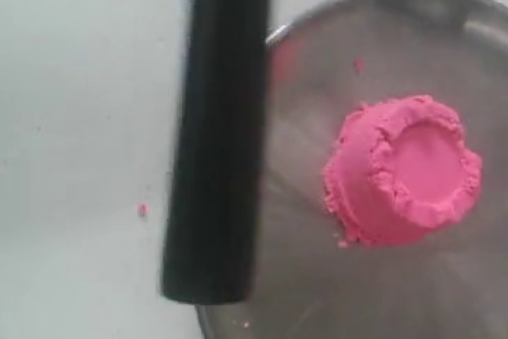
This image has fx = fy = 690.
1. would the pink dough near (400, 175) be more than 4 in across
No.
